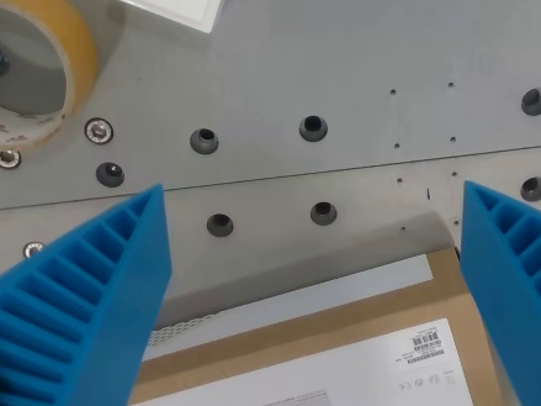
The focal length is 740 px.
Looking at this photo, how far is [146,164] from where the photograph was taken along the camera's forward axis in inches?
19.29

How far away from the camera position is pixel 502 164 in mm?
481

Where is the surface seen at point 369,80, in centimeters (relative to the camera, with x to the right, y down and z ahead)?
(6.1, -7.6, 46.0)

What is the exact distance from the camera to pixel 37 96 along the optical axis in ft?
1.547

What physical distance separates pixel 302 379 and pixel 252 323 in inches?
2.01

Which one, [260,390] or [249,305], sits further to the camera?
[249,305]

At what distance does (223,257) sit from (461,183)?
169mm

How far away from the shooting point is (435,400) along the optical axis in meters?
0.485

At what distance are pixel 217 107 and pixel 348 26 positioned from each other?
96 mm

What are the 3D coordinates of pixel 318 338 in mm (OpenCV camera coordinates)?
(30, 86, 470)

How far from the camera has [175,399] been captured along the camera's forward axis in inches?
19.30

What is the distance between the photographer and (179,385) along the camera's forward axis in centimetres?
48.5

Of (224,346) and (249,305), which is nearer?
(224,346)

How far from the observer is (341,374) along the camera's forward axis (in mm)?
479

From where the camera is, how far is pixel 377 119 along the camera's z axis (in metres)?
0.471

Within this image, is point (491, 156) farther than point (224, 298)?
No

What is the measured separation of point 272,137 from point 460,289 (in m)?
0.152

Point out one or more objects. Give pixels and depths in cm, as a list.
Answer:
- white label (321, 388): 48.4 cm
- grey plate (468, 5): 43.8 cm
